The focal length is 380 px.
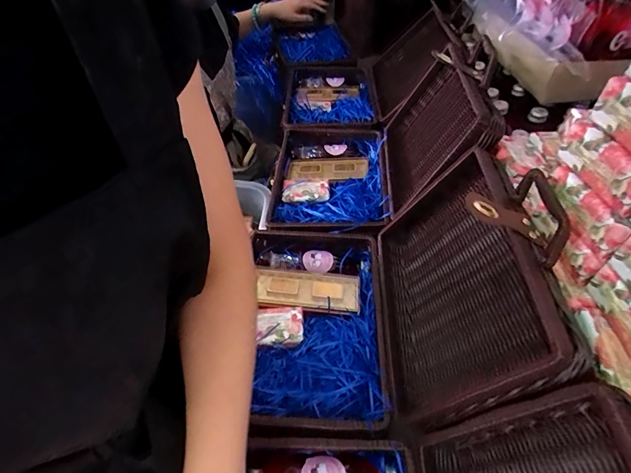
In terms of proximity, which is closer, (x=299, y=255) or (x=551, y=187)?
(x=551, y=187)

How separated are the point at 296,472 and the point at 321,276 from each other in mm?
276

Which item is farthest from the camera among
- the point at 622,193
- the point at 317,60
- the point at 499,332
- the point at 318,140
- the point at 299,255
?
the point at 317,60

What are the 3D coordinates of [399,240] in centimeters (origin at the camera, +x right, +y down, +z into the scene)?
(14.4, 0.7, 65.5)

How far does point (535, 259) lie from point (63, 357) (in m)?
0.383

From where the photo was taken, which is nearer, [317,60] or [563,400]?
[563,400]

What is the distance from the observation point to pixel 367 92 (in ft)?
3.257

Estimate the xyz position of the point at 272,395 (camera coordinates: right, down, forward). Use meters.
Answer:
(-0.053, 0.198, 0.476)

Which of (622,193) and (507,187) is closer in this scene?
(622,193)

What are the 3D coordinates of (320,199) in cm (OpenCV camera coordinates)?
(0.9, -7.0, 72.4)

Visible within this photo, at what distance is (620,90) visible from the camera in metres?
0.323

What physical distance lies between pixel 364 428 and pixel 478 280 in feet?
0.728

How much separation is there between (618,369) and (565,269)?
0.329 ft

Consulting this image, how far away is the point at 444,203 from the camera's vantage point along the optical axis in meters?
0.579

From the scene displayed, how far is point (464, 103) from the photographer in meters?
0.641

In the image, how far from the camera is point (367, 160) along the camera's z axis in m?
0.809

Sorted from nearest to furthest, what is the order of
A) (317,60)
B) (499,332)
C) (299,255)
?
(499,332) → (299,255) → (317,60)

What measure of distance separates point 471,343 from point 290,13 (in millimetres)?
1035

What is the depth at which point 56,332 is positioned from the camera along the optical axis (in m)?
0.166

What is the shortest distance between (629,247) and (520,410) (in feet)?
0.542

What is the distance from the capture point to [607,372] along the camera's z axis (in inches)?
12.71

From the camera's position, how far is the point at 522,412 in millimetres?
326

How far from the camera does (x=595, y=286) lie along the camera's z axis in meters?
0.361
